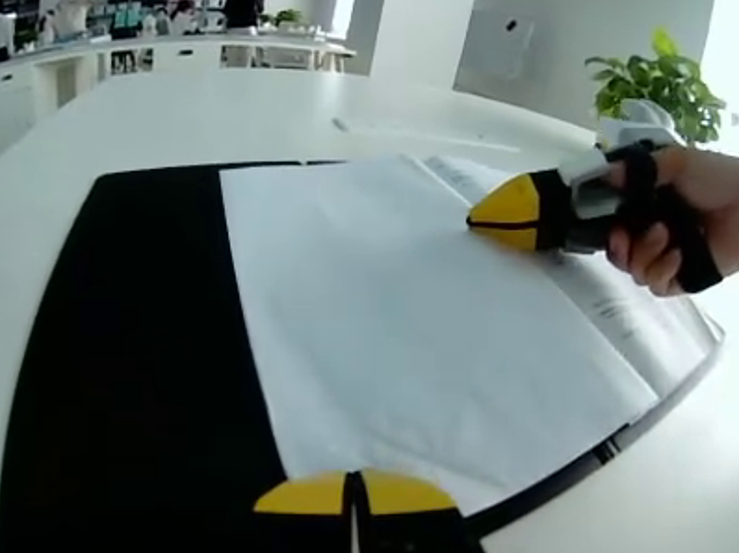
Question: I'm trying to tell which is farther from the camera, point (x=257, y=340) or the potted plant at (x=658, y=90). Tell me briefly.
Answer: The potted plant at (x=658, y=90).

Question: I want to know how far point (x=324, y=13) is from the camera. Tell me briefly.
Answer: The camera is 5.472 meters from point (x=324, y=13).

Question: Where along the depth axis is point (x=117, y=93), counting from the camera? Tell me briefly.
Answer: 0.550 meters, roughly.

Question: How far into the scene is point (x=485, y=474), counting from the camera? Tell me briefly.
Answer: 0.127 meters.

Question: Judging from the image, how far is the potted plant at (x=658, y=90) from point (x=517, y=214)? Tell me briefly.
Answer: Around 0.769 meters, point to point.

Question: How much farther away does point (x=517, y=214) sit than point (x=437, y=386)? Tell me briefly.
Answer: About 0.083 meters further away.

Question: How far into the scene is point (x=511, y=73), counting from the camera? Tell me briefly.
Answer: It's 2.848 meters away.

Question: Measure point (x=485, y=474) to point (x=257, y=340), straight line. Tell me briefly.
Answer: Looks like 0.108 meters.

